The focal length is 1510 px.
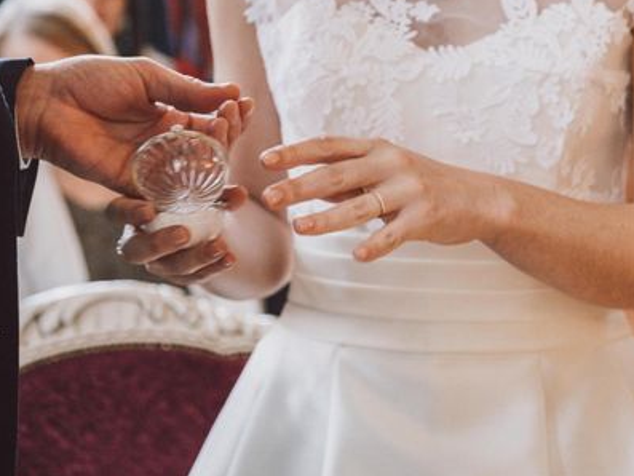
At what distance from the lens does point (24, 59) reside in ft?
5.02

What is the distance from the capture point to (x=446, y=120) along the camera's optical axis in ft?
5.67

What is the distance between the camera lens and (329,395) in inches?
67.4

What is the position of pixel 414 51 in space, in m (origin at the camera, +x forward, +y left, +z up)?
(1.74, -0.11, 0.22)

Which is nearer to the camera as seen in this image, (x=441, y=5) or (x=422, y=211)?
(x=422, y=211)

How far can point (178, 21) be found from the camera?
4640 mm

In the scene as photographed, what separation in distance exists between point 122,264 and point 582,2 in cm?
236

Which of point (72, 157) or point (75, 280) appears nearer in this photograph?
point (72, 157)

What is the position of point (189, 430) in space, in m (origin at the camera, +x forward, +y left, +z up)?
(2.13, 0.18, -0.27)

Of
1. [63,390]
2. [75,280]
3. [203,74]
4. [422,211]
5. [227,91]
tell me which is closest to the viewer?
[422,211]

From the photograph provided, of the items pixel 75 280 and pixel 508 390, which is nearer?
pixel 508 390

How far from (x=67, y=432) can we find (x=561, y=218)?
85 centimetres

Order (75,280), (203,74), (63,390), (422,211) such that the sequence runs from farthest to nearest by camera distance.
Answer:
(203,74) → (75,280) → (63,390) → (422,211)

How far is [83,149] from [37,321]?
551mm

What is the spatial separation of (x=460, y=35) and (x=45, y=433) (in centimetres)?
79

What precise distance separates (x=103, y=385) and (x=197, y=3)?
2.74 metres

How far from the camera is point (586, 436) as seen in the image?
5.45 ft

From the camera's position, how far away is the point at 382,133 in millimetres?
1750

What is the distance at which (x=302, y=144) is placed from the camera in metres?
1.34

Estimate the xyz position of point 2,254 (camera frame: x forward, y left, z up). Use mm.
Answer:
(1385, 284, -15)

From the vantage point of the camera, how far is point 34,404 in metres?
2.05

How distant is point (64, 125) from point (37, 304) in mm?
563

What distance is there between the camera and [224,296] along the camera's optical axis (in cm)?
188
